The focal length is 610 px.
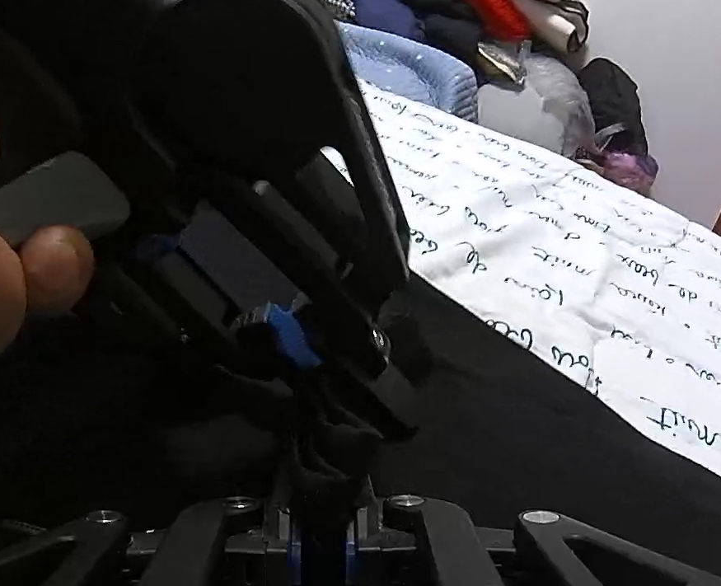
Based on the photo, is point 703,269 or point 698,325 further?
point 703,269

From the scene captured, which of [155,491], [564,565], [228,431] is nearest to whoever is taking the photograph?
[564,565]

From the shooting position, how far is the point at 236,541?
88 mm

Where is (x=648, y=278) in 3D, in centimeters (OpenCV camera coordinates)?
(20.3, -1.2, 40.3)

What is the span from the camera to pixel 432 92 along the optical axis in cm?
106.0

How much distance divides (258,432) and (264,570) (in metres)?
0.09

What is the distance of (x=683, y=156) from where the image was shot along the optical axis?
220.6 cm

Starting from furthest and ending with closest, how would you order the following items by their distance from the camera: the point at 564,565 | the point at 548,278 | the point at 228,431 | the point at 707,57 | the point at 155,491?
1. the point at 707,57
2. the point at 548,278
3. the point at 228,431
4. the point at 155,491
5. the point at 564,565

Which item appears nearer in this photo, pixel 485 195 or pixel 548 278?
pixel 548 278

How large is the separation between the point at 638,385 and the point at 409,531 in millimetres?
214

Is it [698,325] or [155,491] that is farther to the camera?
[698,325]

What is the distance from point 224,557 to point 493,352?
0.570 feet

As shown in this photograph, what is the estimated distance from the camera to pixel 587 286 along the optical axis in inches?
13.92

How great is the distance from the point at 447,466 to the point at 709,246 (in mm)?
504

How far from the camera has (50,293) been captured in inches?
4.50

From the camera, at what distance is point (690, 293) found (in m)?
0.41

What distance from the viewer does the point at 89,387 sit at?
0.573ft

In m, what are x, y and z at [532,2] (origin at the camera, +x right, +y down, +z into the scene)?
(0.600, -1.005, 1.905)

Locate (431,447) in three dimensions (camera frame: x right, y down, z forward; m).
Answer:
(0.021, 0.045, 0.176)

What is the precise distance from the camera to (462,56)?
72.05 inches

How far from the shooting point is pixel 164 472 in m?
0.14

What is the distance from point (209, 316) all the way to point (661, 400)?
0.21 meters

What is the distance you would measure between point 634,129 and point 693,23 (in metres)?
0.56
